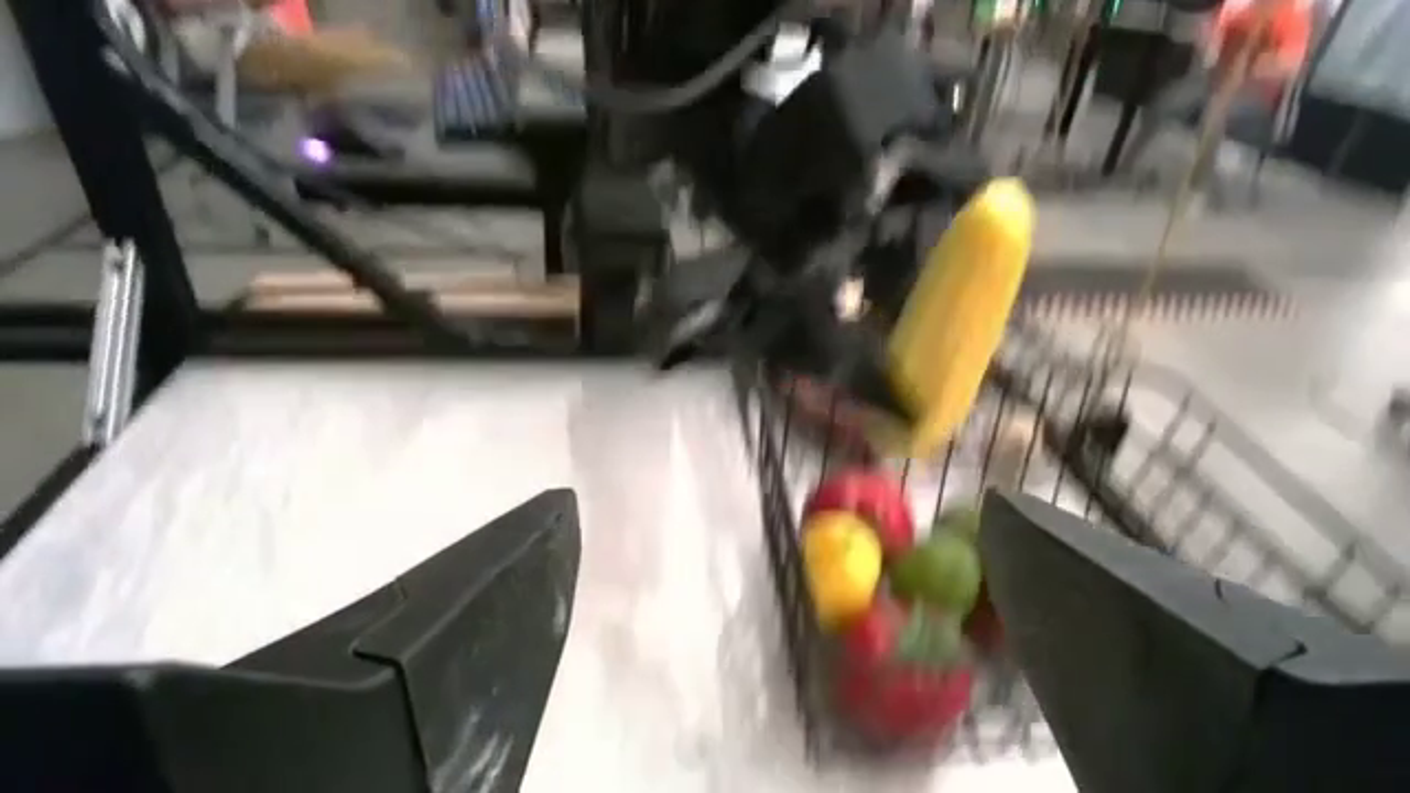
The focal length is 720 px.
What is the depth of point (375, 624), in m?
0.064
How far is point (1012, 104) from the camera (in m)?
4.613
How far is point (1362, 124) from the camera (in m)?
4.425
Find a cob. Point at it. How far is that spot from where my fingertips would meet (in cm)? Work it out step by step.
Where the fingertips would meet: at (784, 523), depth ≈ 10.9 cm
Cob: at (941, 344), depth ≈ 27.9 cm
Forward = object depth − fingertip depth = 27.9 − 10.9 = 17.0 cm
Right of the fingertips ≈ 7.8 cm
Down from the fingertips ≈ -4.1 cm
Straight-line distance = √(forward² + right² + down²) = √(17.0² + 7.8² + (-4.1)²) = 19.1 cm
